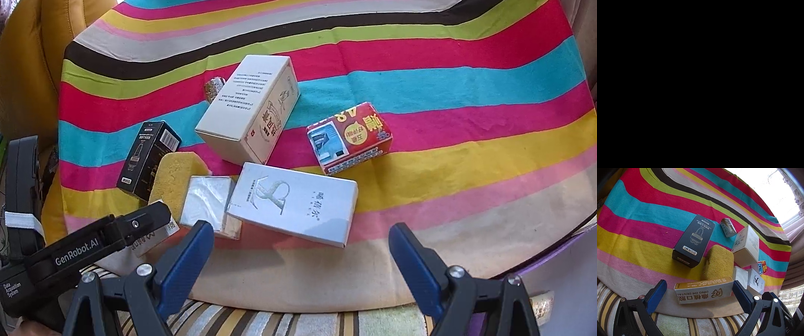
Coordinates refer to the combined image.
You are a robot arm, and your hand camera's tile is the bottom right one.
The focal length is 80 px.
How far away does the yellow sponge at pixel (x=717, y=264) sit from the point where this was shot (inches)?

Approximately 4.8 inches.

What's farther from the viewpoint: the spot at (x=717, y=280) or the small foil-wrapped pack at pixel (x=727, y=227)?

My answer is the small foil-wrapped pack at pixel (x=727, y=227).

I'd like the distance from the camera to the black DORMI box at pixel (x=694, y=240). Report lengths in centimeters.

About 10.7 centimeters from the camera.

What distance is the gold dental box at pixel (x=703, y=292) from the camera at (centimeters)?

Close to 9.6 centimeters.

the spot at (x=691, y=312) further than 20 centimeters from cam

no

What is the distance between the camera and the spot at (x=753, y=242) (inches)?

Approximately 5.8 inches.

